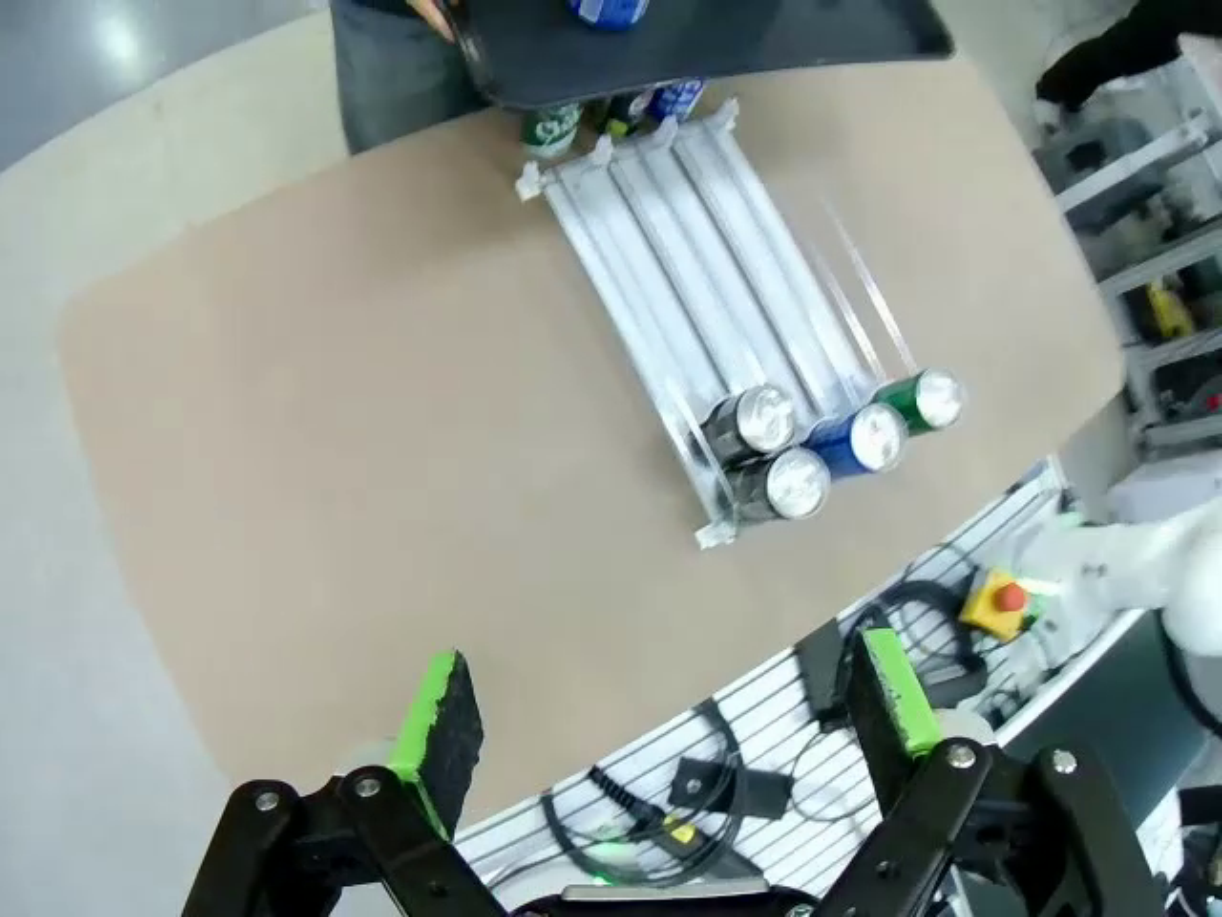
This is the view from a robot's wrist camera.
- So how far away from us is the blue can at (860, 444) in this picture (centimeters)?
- 50.7 cm from the camera.
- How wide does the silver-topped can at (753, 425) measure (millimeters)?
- Approximately 48 mm.
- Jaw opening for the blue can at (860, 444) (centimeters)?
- Looks like 4.7 cm.
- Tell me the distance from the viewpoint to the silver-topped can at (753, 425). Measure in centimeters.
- Its depth is about 50.6 cm.
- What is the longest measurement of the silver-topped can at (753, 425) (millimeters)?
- Roughly 75 mm.
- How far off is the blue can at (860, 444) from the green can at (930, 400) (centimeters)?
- It comes to 8.4 cm.
